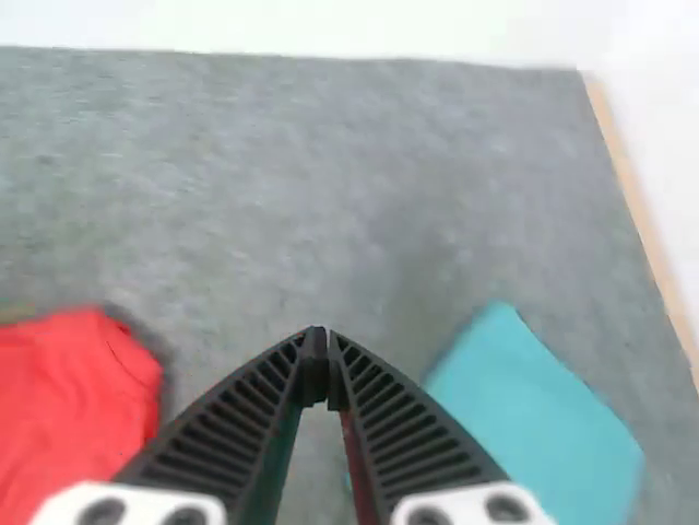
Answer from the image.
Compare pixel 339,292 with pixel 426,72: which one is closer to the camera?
pixel 339,292

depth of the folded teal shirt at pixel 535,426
0.331 m

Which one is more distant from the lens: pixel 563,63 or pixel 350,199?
pixel 563,63

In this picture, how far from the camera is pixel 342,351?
0.127 m

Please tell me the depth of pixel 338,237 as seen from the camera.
0.363 m

